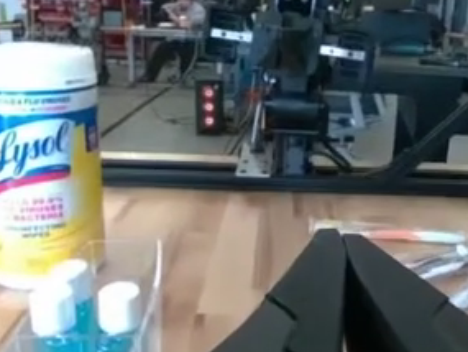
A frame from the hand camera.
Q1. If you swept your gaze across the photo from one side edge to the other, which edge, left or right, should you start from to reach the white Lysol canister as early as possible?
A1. left

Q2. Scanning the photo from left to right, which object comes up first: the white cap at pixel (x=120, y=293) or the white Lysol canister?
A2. the white Lysol canister

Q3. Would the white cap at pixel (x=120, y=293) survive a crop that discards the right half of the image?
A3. yes

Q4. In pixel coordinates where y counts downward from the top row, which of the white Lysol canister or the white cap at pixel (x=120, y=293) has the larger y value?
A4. the white cap

